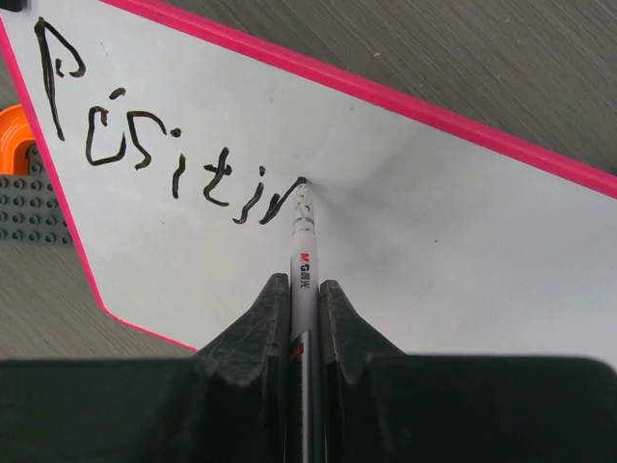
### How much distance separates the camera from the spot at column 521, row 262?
Approx. 7.6 in.

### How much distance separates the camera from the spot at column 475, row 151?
Approx. 6.1 in.

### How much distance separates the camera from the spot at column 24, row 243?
Approx. 15.7 in.

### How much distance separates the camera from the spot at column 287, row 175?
Approx. 7.5 in.

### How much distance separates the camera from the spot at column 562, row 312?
Approx. 8.2 in.

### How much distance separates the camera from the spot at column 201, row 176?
Approx. 8.1 in.

